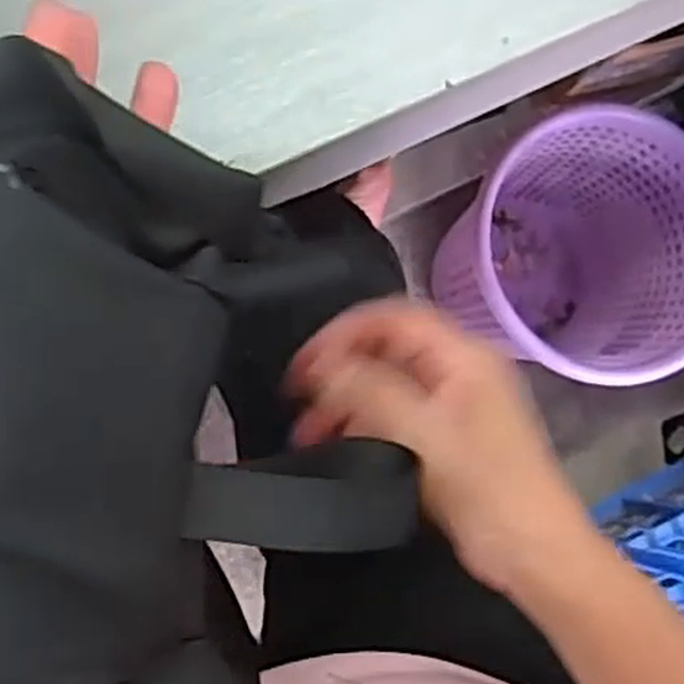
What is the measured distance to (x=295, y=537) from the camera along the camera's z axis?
30.9cm

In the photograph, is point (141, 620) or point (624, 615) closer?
point (141, 620)

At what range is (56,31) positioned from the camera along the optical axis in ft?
0.88

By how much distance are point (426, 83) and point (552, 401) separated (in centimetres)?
82.1

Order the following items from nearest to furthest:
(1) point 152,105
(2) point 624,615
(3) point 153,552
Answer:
(3) point 153,552 → (1) point 152,105 → (2) point 624,615

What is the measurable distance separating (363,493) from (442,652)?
0.23 meters

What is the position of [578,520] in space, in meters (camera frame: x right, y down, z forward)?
(0.090, 0.069, 0.374)

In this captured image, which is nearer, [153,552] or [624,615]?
[153,552]

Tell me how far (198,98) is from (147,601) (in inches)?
8.77

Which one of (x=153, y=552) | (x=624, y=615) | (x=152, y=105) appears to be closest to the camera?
(x=153, y=552)

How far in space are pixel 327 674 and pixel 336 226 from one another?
0.810ft

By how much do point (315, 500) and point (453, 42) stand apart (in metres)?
0.23

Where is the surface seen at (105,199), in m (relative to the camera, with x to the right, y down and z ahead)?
(-0.067, -0.040, 0.253)

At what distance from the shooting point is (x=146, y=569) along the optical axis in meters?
0.27

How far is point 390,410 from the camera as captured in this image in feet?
1.28

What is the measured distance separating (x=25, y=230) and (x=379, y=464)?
14.6 cm

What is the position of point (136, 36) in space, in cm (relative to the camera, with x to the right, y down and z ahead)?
(-9.1, -13.5, 39.4)

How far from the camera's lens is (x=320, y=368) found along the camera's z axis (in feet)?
1.33

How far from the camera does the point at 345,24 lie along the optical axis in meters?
0.42

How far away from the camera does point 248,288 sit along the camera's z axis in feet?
0.97

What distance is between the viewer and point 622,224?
1.12 m

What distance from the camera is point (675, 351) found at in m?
0.94

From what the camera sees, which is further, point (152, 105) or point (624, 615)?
point (624, 615)
